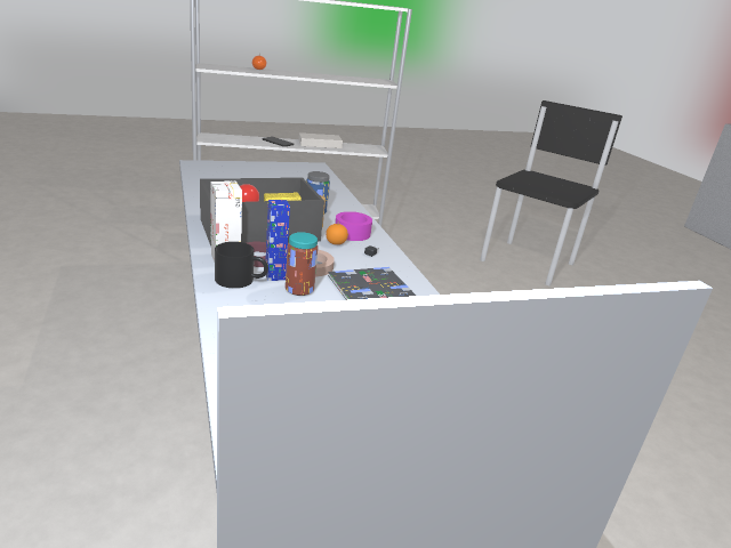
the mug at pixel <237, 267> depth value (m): 1.2
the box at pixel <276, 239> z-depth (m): 1.3
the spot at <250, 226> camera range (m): 1.5
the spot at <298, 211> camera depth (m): 1.5
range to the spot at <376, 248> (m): 1.5
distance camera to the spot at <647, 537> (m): 1.6
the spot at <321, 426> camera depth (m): 0.6
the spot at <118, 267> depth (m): 2.6
